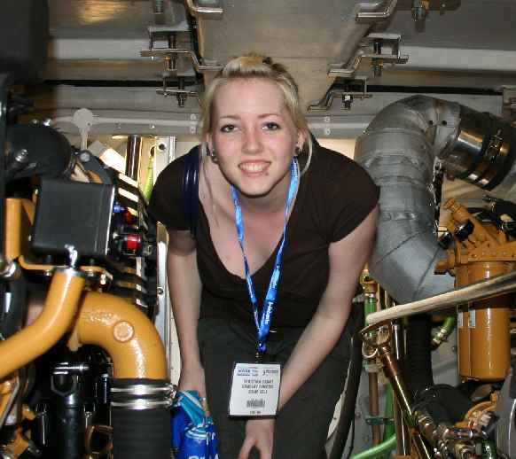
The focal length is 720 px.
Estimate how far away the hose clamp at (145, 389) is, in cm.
144.4
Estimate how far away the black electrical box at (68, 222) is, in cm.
133.0
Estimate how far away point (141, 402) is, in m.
1.439
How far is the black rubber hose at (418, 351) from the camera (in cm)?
313.3
